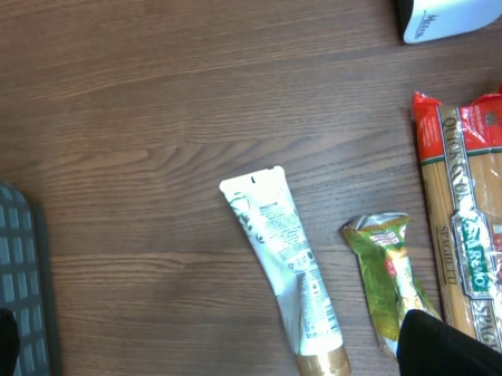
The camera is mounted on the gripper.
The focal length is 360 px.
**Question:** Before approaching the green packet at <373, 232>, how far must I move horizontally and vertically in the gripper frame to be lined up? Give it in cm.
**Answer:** Right by 15.3 cm, down by 9.4 cm.

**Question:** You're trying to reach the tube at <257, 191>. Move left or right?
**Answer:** Right.

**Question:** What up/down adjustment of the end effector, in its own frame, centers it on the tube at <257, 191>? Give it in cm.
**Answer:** Down by 8.3 cm.

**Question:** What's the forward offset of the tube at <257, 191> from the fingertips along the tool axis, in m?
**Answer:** 0.270 m.

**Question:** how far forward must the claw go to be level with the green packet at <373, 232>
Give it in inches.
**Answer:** 8.1 in.

